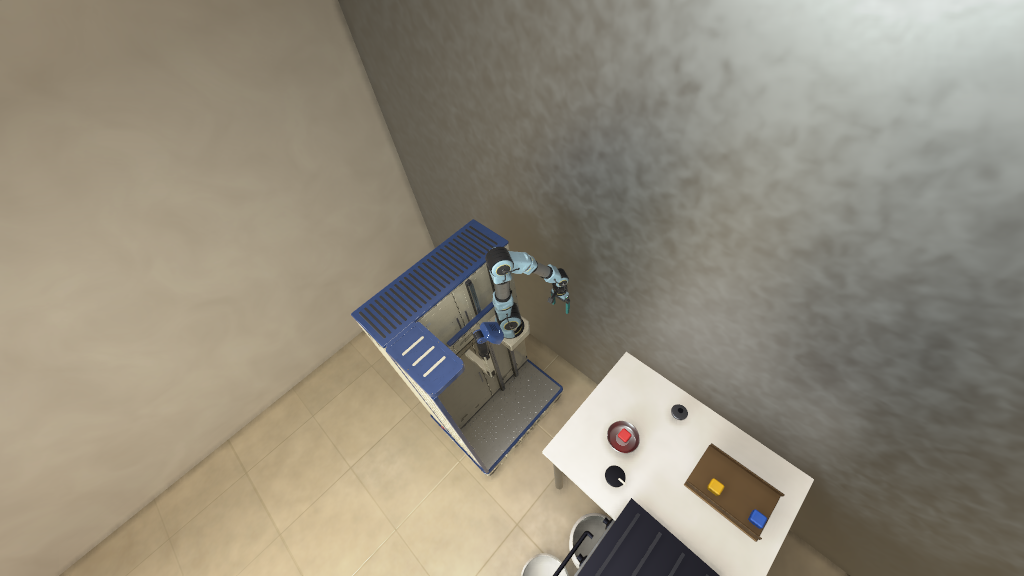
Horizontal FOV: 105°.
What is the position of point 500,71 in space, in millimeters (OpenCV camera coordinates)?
(-46, -857, 1566)

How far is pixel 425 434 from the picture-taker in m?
2.869

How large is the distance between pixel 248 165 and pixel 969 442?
10.431ft

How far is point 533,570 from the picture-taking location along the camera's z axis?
232.1 cm

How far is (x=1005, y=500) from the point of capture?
122.0 cm

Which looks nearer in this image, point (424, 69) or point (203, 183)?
point (424, 69)

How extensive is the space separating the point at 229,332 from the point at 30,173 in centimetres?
123.6

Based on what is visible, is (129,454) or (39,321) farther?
(129,454)

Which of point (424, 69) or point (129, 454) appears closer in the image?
point (424, 69)

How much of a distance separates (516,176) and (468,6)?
2.354 feet

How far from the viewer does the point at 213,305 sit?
2.412 metres

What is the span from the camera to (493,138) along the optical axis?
188.7cm

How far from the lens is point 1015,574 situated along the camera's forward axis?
4.504ft

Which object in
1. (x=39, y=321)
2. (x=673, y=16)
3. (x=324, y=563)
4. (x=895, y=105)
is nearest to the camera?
(x=895, y=105)

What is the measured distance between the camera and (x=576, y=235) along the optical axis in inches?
75.50

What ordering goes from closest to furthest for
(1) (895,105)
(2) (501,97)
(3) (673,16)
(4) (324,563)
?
(1) (895,105)
(3) (673,16)
(2) (501,97)
(4) (324,563)

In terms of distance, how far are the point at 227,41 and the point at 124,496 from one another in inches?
115.52

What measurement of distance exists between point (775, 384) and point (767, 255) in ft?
2.169

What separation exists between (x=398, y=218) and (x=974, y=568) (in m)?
3.488

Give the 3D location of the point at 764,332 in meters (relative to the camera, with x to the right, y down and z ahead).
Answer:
(0.939, 0.165, 1.471)

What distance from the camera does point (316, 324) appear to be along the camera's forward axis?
3.063 meters

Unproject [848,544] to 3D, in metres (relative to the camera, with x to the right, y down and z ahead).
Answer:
(1.681, 1.281, 1.976)

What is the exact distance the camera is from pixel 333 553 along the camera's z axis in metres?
2.485
